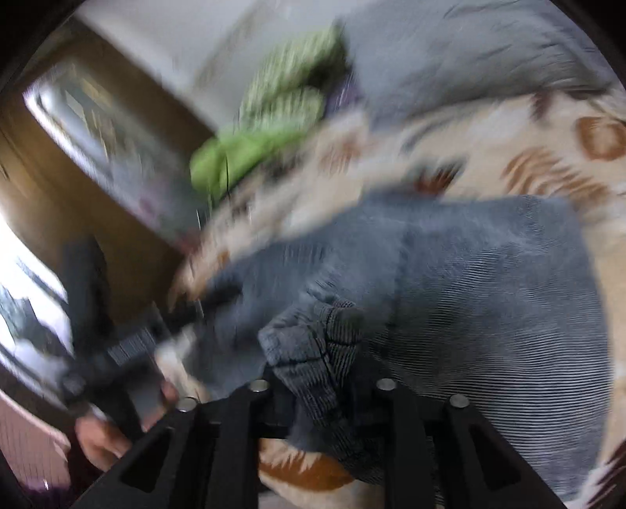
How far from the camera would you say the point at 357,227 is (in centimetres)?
21.5

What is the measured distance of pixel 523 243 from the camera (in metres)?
0.111

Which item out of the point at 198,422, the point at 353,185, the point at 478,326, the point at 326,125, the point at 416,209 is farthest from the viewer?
the point at 326,125

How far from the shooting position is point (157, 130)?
0.785 meters

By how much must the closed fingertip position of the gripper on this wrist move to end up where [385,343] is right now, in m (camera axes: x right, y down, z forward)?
(0.044, 0.009, 0.025)

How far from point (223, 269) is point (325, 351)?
0.844ft

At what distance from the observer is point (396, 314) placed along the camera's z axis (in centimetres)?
15.8

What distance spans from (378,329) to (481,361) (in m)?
0.074

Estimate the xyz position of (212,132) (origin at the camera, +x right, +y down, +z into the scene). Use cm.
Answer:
(-54.0, -73.4, 98.9)

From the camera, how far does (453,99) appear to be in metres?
0.280

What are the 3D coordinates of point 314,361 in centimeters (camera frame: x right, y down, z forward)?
(-0.1, 3.3, 9.0)

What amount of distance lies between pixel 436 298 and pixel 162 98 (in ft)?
4.526

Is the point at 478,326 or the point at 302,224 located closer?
the point at 478,326

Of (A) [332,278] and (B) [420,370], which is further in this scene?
(A) [332,278]

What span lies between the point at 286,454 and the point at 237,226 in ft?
1.583

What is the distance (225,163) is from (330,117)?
1.020ft

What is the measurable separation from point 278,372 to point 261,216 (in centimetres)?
42.6

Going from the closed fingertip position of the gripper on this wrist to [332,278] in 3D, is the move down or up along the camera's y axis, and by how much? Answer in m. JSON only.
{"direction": "up", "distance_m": 0.034}

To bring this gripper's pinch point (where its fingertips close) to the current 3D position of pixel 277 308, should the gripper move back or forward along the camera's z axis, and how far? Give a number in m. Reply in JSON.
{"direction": "forward", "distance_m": 0.094}

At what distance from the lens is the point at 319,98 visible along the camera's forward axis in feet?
1.645

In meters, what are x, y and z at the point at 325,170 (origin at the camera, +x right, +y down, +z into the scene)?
(0.014, -0.197, 0.416)

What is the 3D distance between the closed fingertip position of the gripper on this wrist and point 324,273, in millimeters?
92

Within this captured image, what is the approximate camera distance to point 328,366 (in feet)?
0.299

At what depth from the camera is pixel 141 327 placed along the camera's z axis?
0.362 feet

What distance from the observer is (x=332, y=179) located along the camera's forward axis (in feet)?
1.248

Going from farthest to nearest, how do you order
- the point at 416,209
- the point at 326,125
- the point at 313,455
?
the point at 326,125
the point at 416,209
the point at 313,455

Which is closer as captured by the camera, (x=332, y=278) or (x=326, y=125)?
(x=332, y=278)
